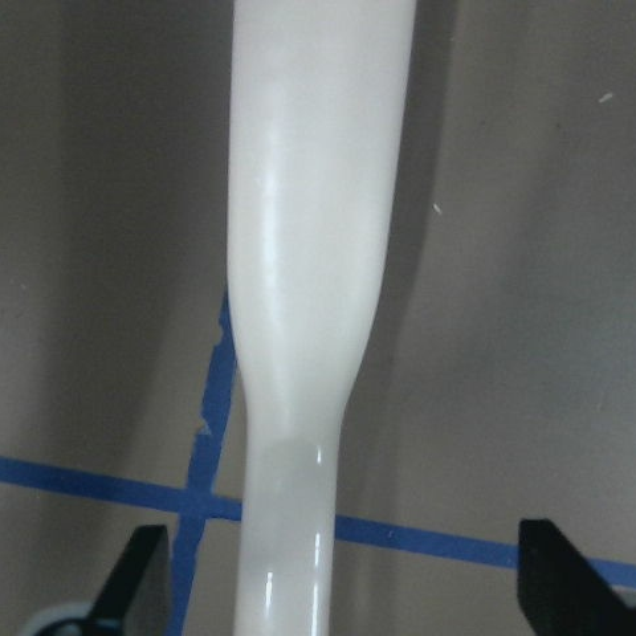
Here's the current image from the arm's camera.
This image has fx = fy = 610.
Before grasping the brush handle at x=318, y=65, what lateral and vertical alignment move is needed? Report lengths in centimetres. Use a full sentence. The in-plane displacement between the gripper axis and the brush handle at x=318, y=65 amounts to 0.7 centimetres left and 11.5 centimetres up.
